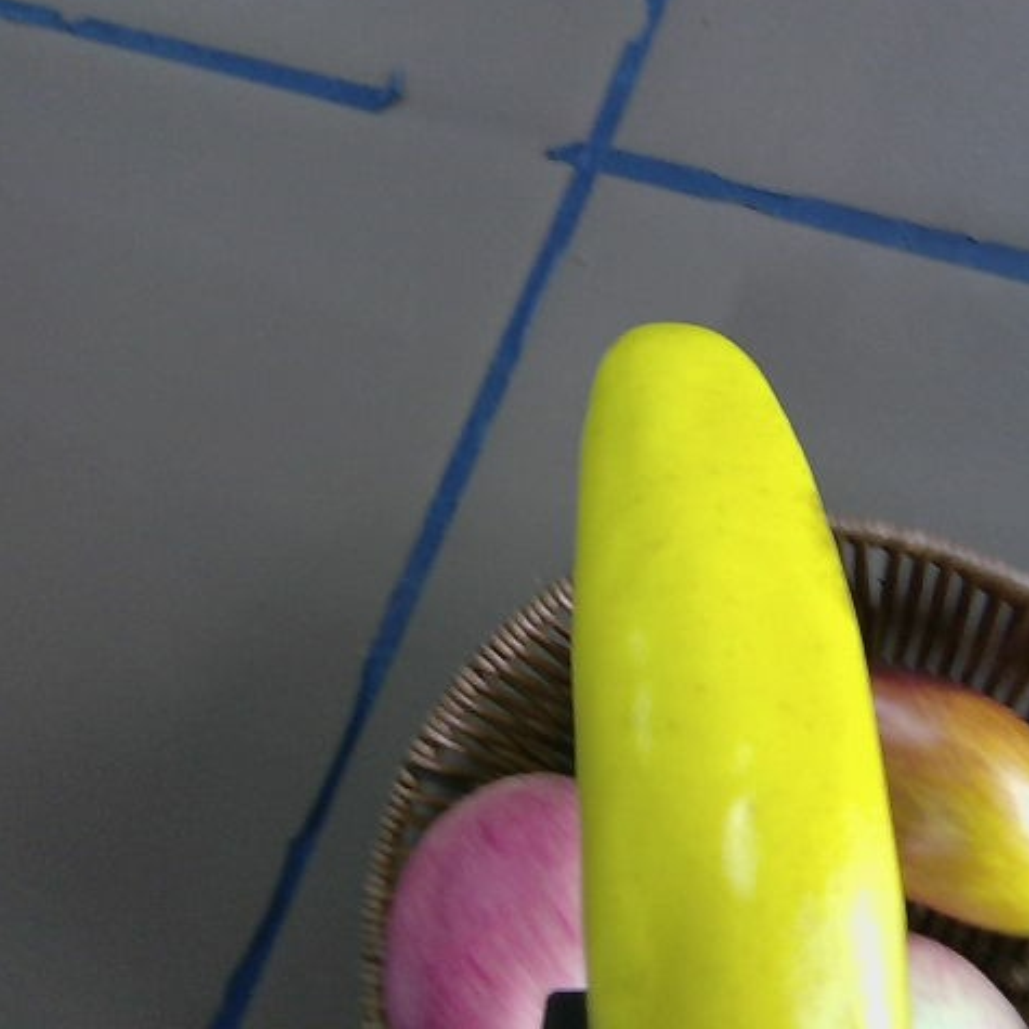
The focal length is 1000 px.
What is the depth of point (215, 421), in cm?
38.1
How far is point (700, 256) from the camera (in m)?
0.338
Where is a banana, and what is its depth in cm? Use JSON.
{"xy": [739, 854], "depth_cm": 10.4}
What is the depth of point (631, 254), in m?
0.345
